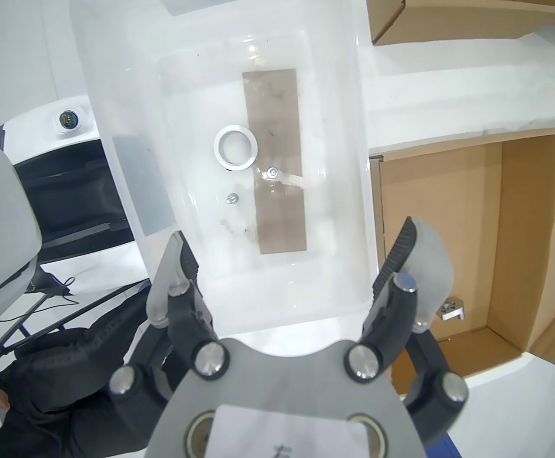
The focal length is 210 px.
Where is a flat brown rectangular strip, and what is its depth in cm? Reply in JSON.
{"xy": [273, 109], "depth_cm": 23.6}
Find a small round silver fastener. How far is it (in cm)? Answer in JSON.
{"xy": [272, 172], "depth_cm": 25.2}
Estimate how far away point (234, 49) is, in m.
0.217
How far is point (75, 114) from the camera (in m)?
0.489
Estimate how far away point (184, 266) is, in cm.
9.9
